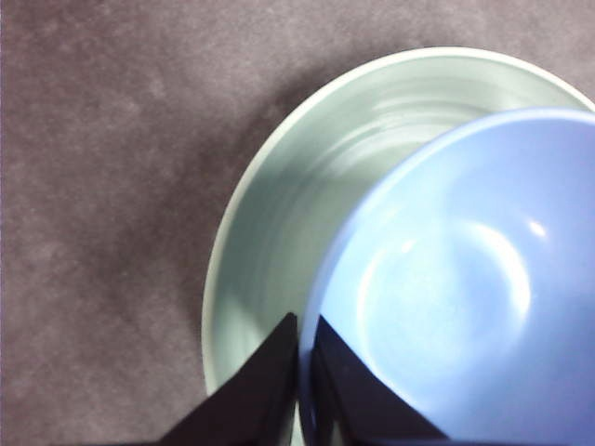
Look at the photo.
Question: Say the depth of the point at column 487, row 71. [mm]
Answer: approximately 166 millimeters

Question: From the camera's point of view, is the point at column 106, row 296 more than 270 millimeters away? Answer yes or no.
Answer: no

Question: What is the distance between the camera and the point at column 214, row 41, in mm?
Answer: approximately 165 millimeters

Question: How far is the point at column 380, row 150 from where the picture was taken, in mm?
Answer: approximately 171 millimeters

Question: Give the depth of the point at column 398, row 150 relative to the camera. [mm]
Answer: approximately 173 millimeters

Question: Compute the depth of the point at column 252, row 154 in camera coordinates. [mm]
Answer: approximately 165 millimeters

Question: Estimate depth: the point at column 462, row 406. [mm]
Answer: approximately 159 millimeters

